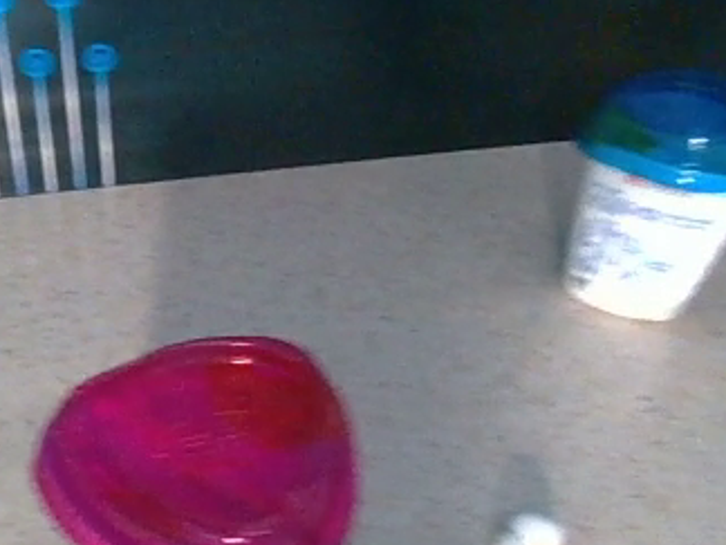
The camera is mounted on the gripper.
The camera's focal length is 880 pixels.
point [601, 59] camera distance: 65.1 centimeters
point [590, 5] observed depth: 62.3 centimeters
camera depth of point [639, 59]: 66.4 centimeters
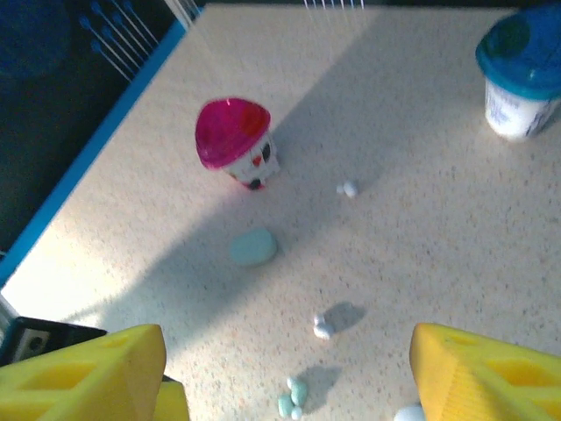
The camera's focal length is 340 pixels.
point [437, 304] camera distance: 34.1 centimeters
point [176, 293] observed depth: 46.2 centimeters
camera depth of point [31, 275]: 58.7 centimeters
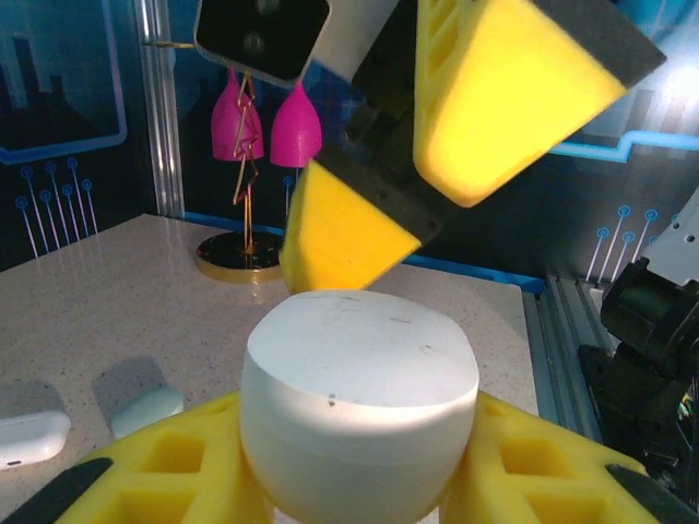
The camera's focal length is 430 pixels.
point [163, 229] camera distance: 76.4 centimeters
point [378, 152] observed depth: 18.4 centimeters
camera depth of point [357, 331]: 7.6 centimeters
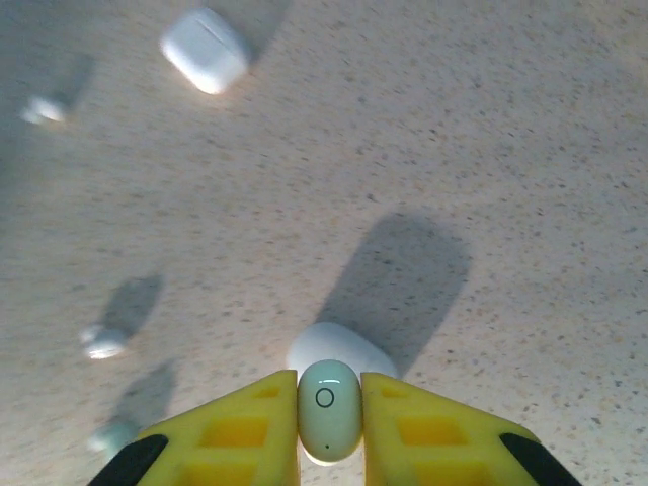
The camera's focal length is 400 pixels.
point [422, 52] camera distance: 26.3 centimeters
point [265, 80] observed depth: 26.8 centimeters
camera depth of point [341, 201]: 24.3 centimeters
